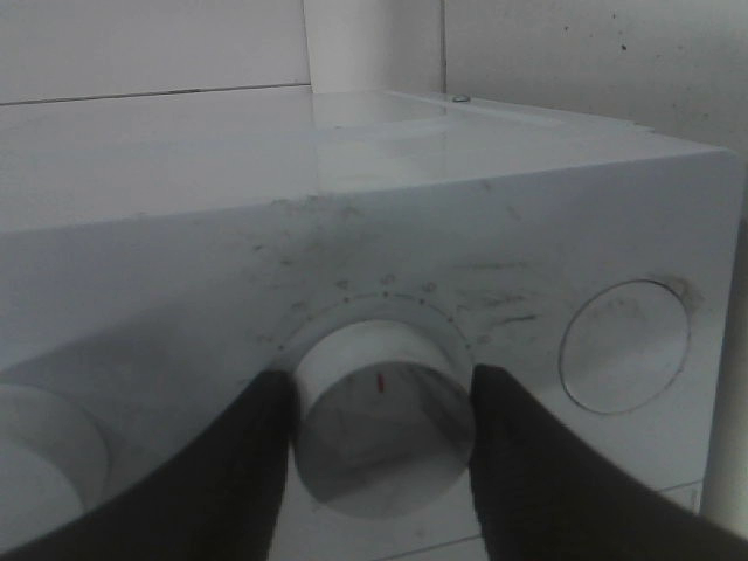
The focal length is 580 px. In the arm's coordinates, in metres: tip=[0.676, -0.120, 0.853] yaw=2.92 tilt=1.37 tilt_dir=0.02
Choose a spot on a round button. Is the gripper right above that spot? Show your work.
Round button: pixel (623, 346)
Spot straight below the gripper: (374, 408)
Error right in the picture ≈ -0.010 m (measured in the arm's xy plane; from this camera angle, the point appears right of the landing spot)
Error up in the picture ≈ -0.003 m
Picture right, in the arm's axes = (cos(yaw), sin(yaw)) = (cos(2.92), sin(2.92)) = (-0.976, 0.220)
Picture up, in the arm's axes = (-sin(yaw), cos(yaw)) = (-0.220, -0.976)
Move = error right × picture right + error up × picture up = -0.010 × (-0.976, 0.220) + (-0.003) × (-0.220, -0.976) = (0.010, 0.001) m
Target = tip + move = (0.676, -0.120) + (0.010, 0.001) = (0.686, -0.119) m
Distance to move = √(0.010² + 0.001²) = 0.010 m
Lined up (within 0.02 m)? 0.010 < 0.02, so yes
